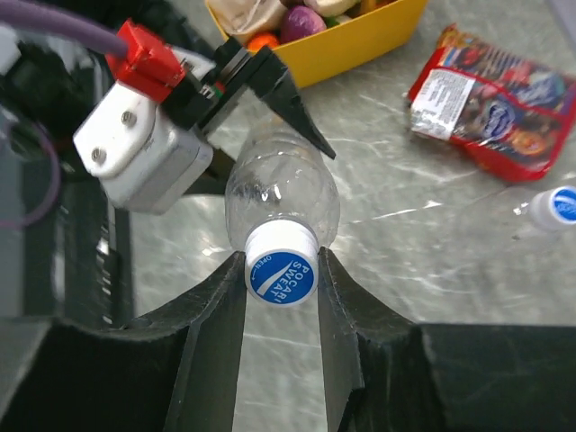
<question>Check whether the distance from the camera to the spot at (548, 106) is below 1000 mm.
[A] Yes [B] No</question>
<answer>[A] Yes</answer>
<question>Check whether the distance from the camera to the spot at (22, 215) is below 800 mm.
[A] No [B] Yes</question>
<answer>[B] Yes</answer>
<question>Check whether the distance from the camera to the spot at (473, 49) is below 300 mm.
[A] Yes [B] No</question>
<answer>[B] No</answer>
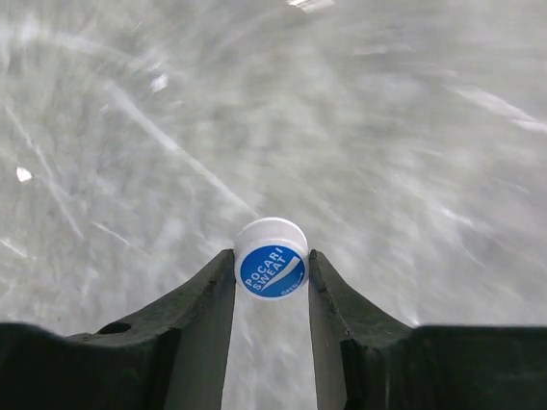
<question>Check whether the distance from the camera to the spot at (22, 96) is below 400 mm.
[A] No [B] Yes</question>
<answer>[B] Yes</answer>
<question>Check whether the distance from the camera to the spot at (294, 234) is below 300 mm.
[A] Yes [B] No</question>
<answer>[A] Yes</answer>
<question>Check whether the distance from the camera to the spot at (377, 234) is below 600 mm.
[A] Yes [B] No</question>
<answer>[A] Yes</answer>
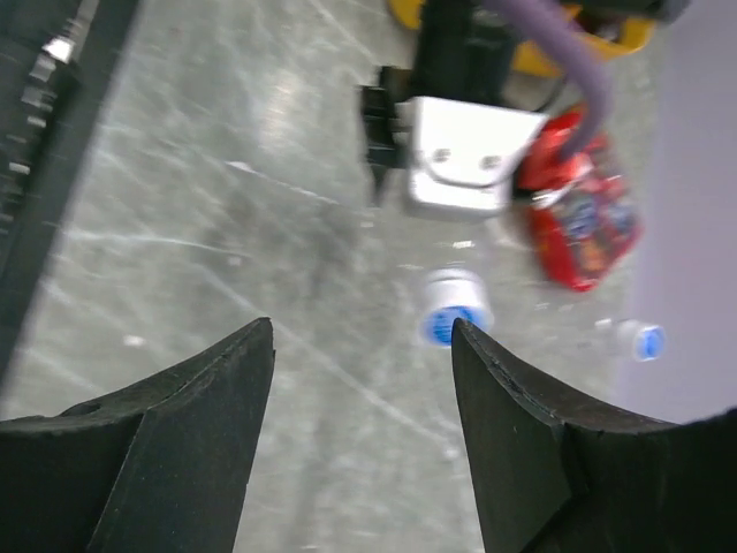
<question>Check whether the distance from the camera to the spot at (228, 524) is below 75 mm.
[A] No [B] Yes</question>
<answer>[A] No</answer>
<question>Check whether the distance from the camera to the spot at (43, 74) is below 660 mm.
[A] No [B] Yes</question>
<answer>[B] Yes</answer>
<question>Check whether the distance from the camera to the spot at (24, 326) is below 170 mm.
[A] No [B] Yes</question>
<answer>[A] No</answer>
